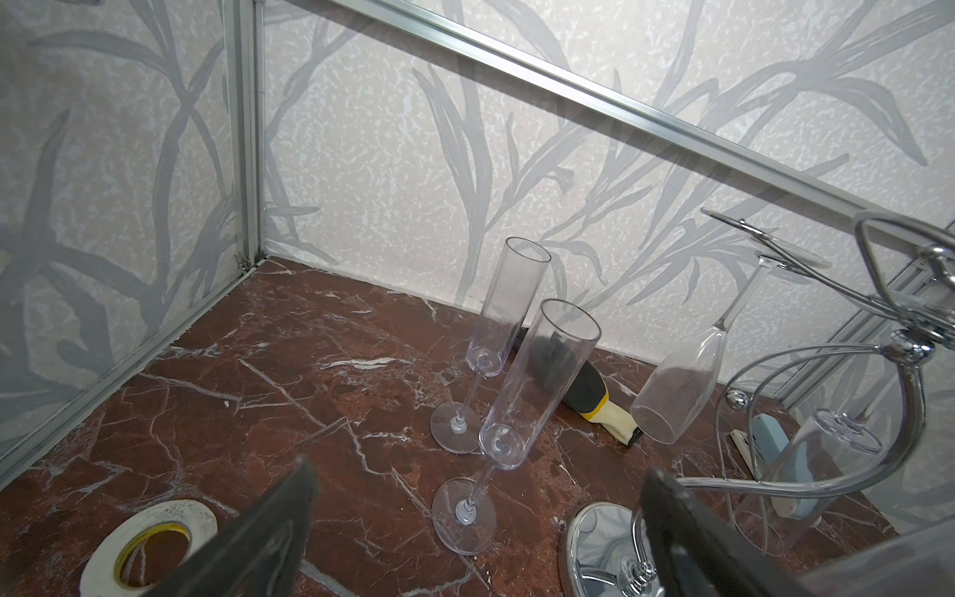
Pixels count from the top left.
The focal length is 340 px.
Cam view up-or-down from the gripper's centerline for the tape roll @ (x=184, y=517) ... down
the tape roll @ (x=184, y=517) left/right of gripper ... left
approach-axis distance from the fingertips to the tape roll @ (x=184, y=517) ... 4.3 inches
